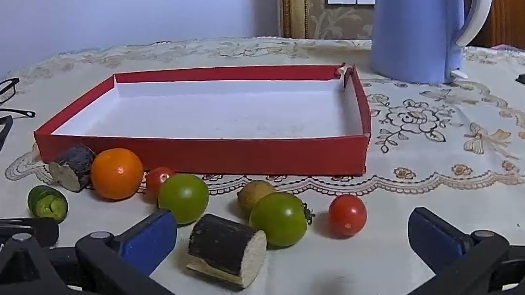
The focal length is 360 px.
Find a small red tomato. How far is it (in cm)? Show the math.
Pixel: (346, 210)
Endpoints: (347, 194), (347, 236)
Span in pixels = 236 - 194 = 42 px
Physical span ≈ 2.6 cm
Depth = focal length * physical span / span in pixels = 360 * 2.6 / 42 = 22.3 cm
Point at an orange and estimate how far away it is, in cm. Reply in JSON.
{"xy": [117, 169], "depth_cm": 24.5}
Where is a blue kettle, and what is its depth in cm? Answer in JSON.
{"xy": [421, 26], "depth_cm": 46.1}
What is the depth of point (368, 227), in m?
0.225
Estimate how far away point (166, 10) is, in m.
1.008
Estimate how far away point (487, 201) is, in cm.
23.9
